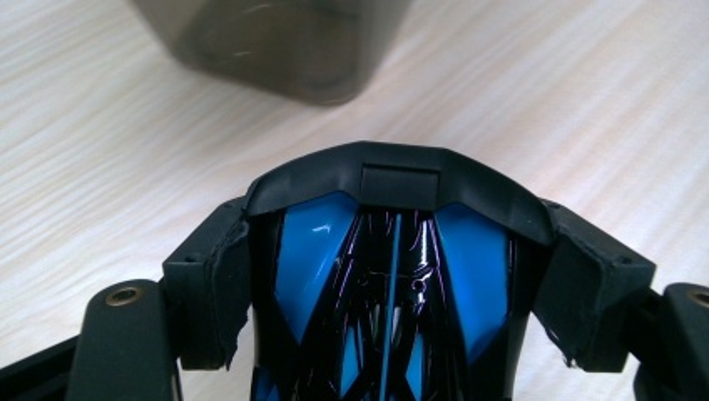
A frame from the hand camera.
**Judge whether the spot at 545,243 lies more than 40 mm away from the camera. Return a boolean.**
true

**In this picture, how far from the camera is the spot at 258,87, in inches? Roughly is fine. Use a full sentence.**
The estimated depth of the spot at 258,87 from the camera is 8 in.

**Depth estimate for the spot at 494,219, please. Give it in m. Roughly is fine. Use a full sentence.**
Measured from the camera, the spot at 494,219 is 0.07 m away.

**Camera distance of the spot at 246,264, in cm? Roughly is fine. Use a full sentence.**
The distance between the lens and the spot at 246,264 is 8 cm.

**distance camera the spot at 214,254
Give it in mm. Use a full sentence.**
Seen from the camera, the spot at 214,254 lies at a depth of 65 mm.

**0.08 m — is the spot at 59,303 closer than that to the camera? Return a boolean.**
false

